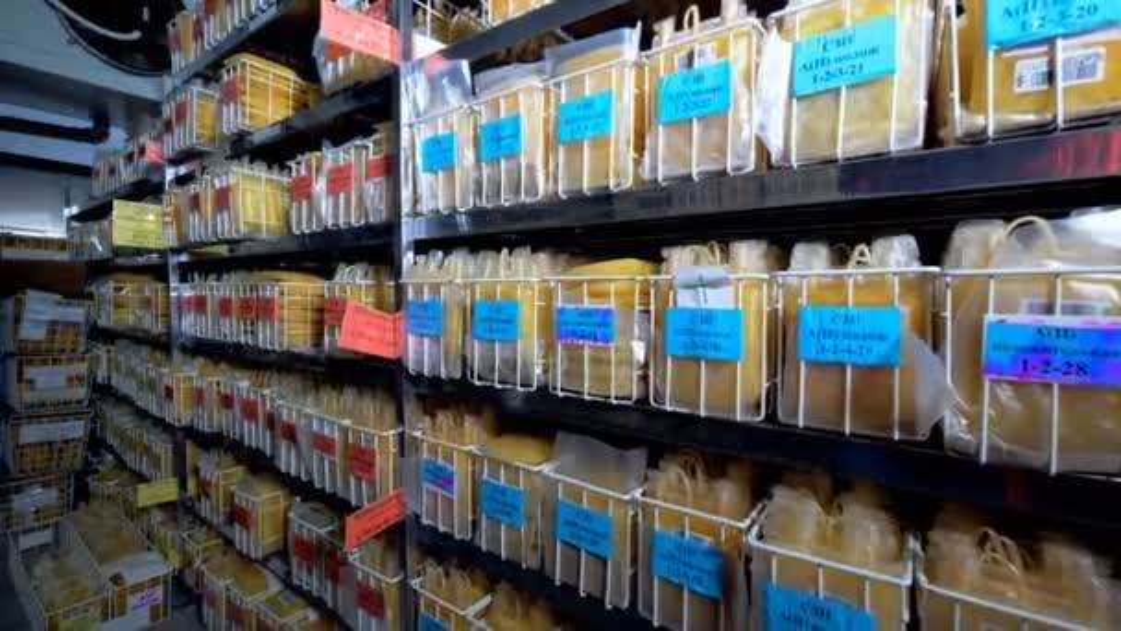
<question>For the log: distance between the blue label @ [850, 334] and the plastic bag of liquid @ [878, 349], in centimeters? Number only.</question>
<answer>2.7</answer>
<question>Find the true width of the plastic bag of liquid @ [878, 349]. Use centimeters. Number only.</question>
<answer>14.5</answer>
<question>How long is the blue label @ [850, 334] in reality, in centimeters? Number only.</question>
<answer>9.8</answer>
